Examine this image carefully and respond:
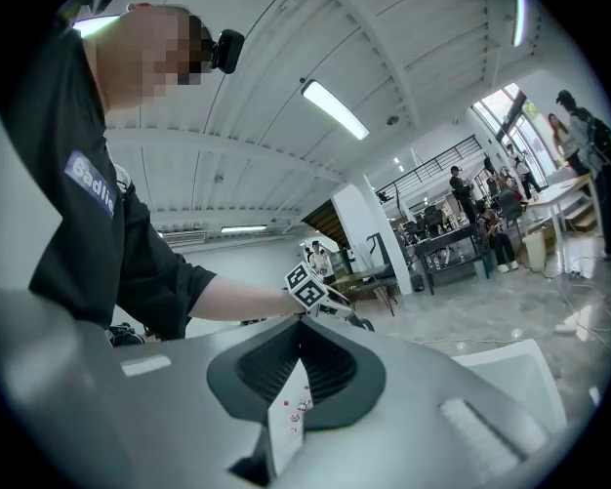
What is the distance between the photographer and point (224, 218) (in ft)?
9.727

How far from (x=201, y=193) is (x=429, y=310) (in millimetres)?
4038

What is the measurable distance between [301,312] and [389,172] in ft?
28.822

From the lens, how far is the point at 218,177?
6.723 feet

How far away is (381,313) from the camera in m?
2.209

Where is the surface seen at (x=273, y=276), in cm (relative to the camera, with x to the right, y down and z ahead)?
(-105.7, 107.6, 479.0)

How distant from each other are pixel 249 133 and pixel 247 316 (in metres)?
2.115

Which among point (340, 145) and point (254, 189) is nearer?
point (340, 145)

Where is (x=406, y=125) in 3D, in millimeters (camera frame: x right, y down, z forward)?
(1929, -2263, 2015)

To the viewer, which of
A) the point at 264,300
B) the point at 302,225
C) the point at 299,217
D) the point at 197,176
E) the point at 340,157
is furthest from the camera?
the point at 302,225

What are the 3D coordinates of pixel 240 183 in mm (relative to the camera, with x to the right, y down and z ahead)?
(-1181, -1103, 2443)

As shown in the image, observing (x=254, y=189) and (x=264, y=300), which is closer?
(x=264, y=300)

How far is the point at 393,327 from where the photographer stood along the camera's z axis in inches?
65.59

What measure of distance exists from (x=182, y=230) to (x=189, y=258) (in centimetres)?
92.1

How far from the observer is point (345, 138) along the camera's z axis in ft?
7.058

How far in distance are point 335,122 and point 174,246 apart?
4508 millimetres

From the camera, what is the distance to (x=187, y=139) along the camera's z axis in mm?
1156

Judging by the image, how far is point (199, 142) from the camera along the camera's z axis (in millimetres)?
1254

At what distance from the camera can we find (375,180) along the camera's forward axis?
7027 millimetres

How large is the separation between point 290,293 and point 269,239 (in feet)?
15.766

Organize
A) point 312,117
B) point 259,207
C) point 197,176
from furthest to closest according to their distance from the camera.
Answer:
point 259,207
point 197,176
point 312,117

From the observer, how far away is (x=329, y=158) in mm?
2607
